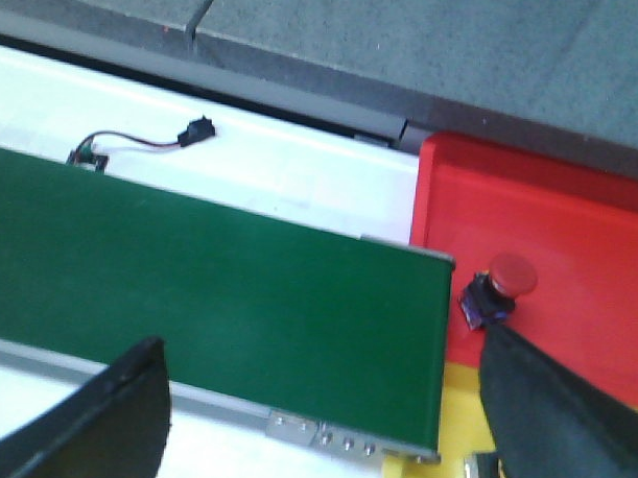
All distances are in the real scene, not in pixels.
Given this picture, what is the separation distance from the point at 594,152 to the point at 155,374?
0.485 metres

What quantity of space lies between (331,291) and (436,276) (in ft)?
0.279

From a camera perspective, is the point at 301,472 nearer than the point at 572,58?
Yes

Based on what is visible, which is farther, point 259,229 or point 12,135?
point 12,135

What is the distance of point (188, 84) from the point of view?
567 mm

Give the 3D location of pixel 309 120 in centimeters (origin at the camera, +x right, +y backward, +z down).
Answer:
(-1.0, -56.2, -13.1)

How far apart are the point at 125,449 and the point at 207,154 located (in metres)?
0.453

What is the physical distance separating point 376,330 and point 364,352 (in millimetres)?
19

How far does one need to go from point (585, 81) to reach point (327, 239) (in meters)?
0.317

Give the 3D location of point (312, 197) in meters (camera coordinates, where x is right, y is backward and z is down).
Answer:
(-0.006, -0.509, -0.041)

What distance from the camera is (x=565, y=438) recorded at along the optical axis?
0.080 metres

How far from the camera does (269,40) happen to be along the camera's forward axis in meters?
0.482

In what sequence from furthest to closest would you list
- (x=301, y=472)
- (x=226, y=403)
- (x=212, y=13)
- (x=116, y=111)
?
1. (x=116, y=111)
2. (x=212, y=13)
3. (x=301, y=472)
4. (x=226, y=403)

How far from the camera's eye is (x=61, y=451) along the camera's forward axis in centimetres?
7.3

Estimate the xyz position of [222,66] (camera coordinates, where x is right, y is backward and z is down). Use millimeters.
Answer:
(-94, -504, -170)

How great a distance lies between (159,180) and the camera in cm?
49.7

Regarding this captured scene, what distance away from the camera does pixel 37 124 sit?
516mm

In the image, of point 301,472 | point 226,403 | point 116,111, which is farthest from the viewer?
point 116,111

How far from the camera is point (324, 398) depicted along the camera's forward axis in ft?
1.117

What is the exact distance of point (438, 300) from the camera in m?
0.388

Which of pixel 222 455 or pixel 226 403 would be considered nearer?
pixel 226 403

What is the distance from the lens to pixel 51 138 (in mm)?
509

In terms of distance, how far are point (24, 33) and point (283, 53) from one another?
12.29 inches
